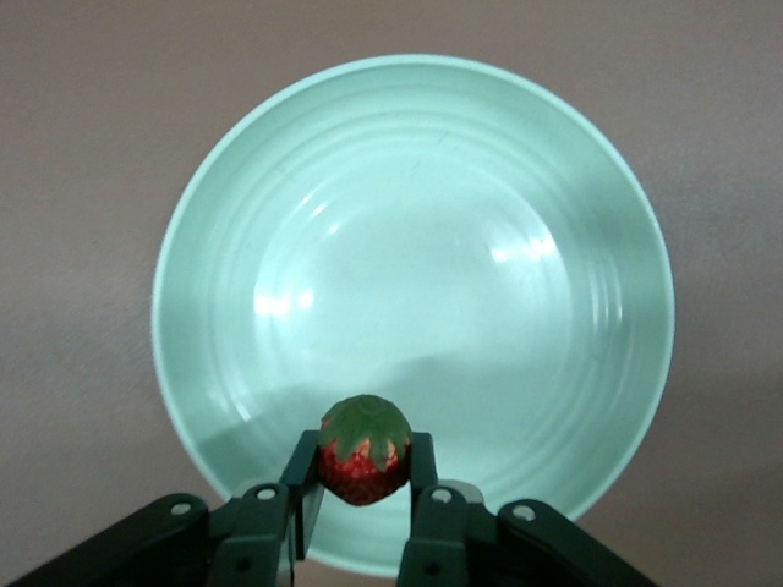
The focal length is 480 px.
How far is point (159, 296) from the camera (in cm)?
17.3
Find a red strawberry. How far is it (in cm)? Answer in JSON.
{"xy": [363, 451], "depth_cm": 13.9}
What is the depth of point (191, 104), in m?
0.198
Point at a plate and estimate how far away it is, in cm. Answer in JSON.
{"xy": [489, 245], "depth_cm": 20.2}
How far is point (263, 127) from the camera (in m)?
0.177
